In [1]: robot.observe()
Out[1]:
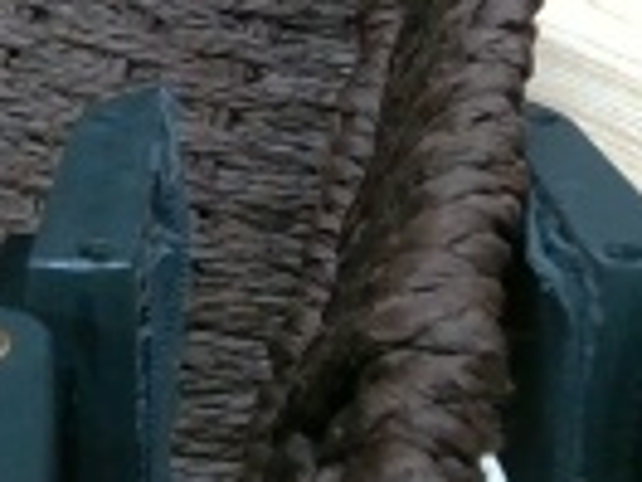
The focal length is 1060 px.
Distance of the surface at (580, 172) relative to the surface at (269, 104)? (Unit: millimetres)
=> Roughly 141mm.
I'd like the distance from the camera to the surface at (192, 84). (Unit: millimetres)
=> Roughly 225mm.
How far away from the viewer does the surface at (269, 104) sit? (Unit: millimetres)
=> Roughly 226mm.
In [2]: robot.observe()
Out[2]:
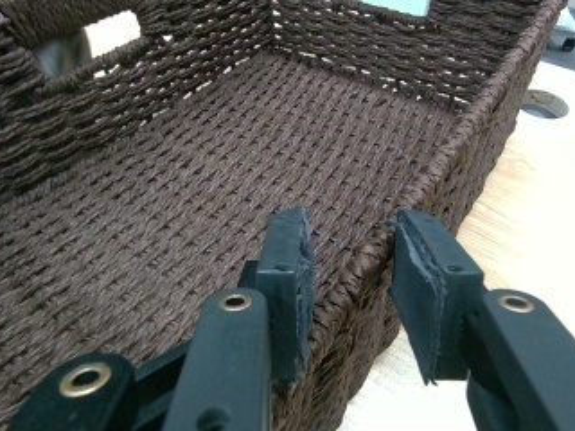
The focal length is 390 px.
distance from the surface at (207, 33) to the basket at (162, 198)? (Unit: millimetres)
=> Roughly 87mm.
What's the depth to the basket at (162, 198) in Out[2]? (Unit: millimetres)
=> Roughly 145mm.
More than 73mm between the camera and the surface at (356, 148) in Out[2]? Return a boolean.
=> True
